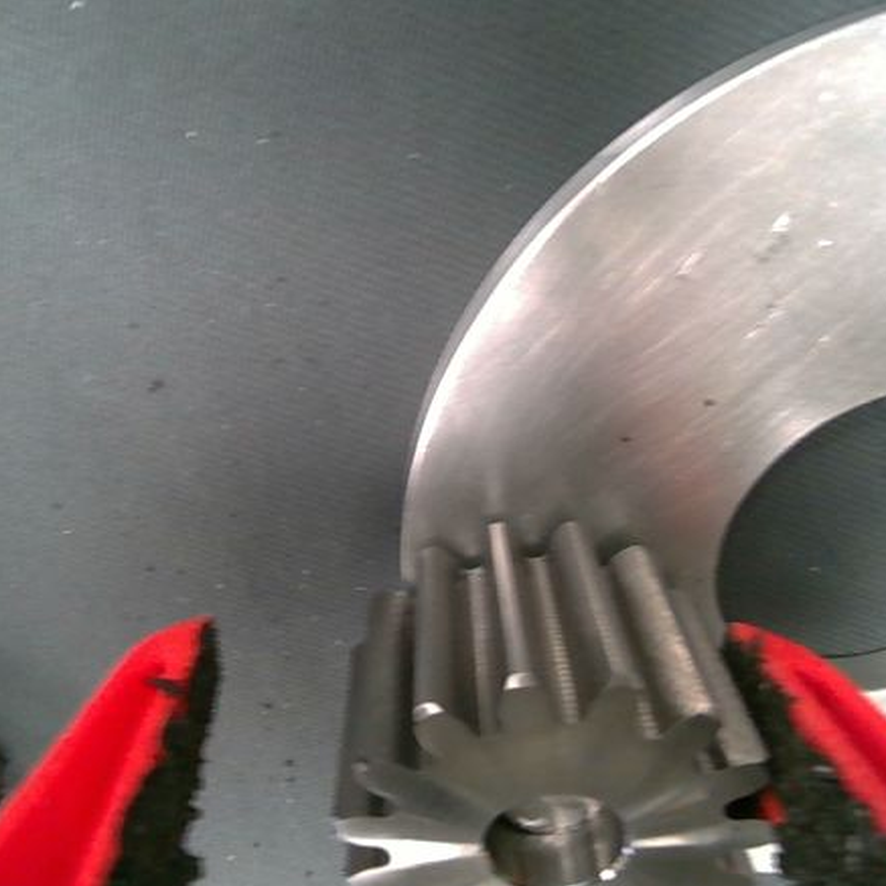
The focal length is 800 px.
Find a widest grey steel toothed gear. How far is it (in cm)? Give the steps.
Location: (552, 741)
Edge pixels: (349, 730), (753, 730)
Size in pixels = 753 − 349 = 404 px
True size ≈ 4.2 cm
Depth = focal length × true size / size in pixels = 800 × 4.2 / 404 = 8.3 cm
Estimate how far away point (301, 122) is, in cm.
8.8
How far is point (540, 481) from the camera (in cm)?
10.0
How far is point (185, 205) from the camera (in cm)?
9.2
